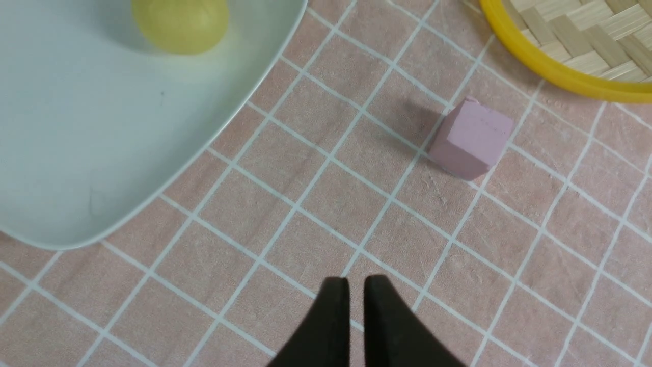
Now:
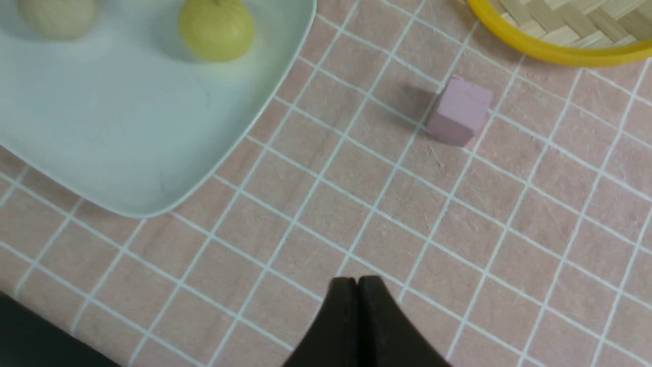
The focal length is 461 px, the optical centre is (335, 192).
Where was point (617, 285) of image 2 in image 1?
[634, 356]
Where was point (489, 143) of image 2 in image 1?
[500, 178]
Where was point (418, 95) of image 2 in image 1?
[421, 115]
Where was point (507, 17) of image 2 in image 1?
[527, 34]
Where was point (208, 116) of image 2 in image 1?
[160, 120]
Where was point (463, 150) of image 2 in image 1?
[470, 184]
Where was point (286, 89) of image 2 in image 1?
[263, 95]
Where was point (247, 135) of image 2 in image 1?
[209, 148]
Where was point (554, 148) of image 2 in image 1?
[573, 189]
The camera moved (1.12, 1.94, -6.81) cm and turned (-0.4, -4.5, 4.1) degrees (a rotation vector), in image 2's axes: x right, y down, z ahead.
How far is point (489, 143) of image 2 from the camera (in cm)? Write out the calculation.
Match in image 1: (500, 178)
Lens distortion: small
Without the rotation = (500, 178) rotated by (0.4, 4.5, -4.1) degrees = (541, 161)
Shift in x = 541 - 489 = 52 px
Pixels from centre = 541 - 335 = 206 px
Depth = (focal length · move right - pixels from centre · move ahead) / shift = (461 · 1.12 - 206 · (-6.81)) / 52 = (516.32 - (-1402.86)) / 52 = 1919.18 / 52 = 36.9 cm
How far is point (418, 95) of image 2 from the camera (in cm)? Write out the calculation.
Match in image 1: (421, 115)
Lens distortion: small
Without the rotation = (421, 115) rotated by (0.4, 4.5, -4.1) degrees = (453, 103)
Shift in x = 453 - 418 = 35 px
Pixels from centre = 453 - 335 = 118 px
Depth = (focal length · move right - pixels from centre · move ahead) / shift = (461 · 1.12 - 118 · (-6.81)) / 35 = (516.32 - (-803.58)) / 35 = 1319.9 / 35 = 37.7 cm
